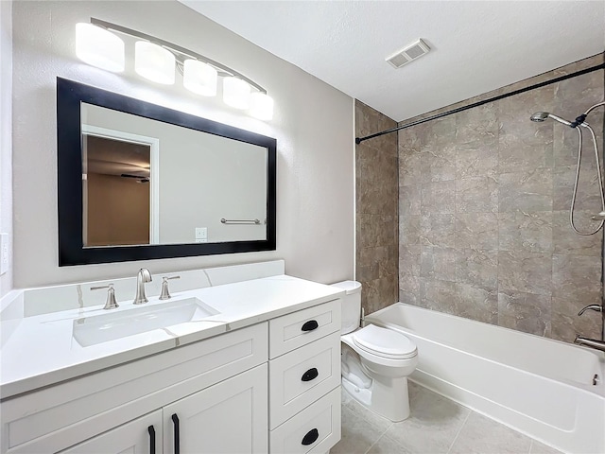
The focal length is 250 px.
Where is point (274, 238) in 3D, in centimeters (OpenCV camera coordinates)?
(-18, 8, 166)

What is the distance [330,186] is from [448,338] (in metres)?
1.78

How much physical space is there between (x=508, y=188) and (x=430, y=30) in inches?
54.3

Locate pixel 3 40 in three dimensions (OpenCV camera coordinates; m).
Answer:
(-0.99, -0.62, 0.84)

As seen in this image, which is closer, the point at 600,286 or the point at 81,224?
the point at 81,224

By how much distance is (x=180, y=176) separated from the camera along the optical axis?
131 centimetres

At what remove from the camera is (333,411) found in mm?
1251

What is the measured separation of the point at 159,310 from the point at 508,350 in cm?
251

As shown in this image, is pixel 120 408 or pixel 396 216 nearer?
pixel 120 408

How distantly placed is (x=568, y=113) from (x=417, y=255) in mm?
1545

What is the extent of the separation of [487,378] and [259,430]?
1552 millimetres

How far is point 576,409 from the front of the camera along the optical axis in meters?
1.35

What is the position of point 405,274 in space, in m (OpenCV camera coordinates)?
(1.10, 0.51, 2.71)

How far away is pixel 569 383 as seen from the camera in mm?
1397

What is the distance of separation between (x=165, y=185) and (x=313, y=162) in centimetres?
105

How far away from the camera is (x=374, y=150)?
2.45m

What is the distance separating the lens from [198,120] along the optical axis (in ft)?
4.42

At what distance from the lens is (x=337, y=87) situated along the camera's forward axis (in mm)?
2074

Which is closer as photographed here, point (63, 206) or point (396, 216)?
point (63, 206)

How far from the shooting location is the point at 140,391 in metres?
0.69

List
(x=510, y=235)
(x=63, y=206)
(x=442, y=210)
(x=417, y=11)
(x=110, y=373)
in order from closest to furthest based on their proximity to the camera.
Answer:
(x=110, y=373) → (x=63, y=206) → (x=417, y=11) → (x=510, y=235) → (x=442, y=210)

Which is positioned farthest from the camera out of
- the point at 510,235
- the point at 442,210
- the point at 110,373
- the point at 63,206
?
the point at 442,210

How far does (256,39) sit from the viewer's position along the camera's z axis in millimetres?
1539
